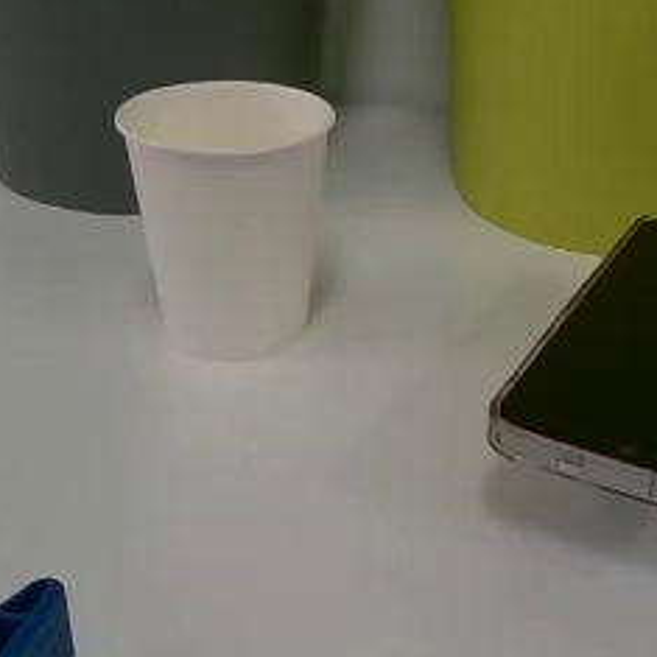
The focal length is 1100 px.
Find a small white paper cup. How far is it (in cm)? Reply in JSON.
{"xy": [230, 202], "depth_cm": 35.0}
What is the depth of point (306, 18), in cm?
51.0
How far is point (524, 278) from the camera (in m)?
0.46
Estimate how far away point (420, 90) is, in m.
0.64
